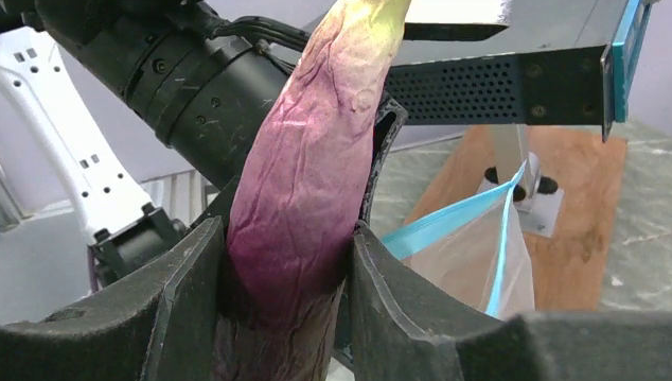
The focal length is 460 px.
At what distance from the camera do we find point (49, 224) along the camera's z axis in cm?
66.3

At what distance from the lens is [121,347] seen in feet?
0.214

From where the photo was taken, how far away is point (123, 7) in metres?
0.157

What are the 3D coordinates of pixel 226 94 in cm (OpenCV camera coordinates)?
(-4.3, -3.7, 17.4)

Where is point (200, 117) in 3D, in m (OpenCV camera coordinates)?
(-0.053, -0.028, 0.174)

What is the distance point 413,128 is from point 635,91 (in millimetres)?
358

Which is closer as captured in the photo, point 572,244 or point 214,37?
point 214,37

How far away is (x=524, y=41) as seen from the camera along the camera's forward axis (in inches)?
9.85

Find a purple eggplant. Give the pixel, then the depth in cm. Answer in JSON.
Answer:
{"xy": [312, 175], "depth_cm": 11.9}

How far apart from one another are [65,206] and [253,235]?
696 mm

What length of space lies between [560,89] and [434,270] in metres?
0.116

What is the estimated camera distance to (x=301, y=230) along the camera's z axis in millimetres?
121

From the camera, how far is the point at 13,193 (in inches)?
26.13

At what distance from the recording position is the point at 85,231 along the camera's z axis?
39.3 cm

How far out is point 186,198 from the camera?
0.694 metres

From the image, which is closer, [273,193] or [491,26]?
[273,193]

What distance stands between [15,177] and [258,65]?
656 millimetres
